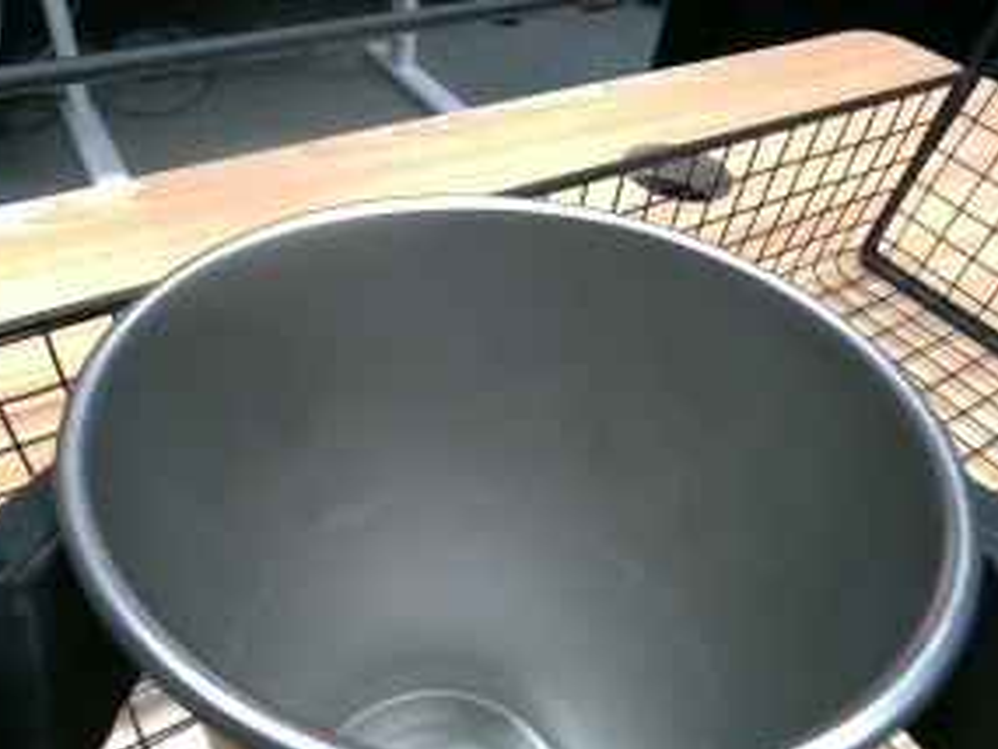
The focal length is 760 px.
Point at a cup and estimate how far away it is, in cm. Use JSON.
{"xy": [506, 526], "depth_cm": 12.3}
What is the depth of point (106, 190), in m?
0.298
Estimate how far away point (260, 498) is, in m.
0.101
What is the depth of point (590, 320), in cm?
9.5
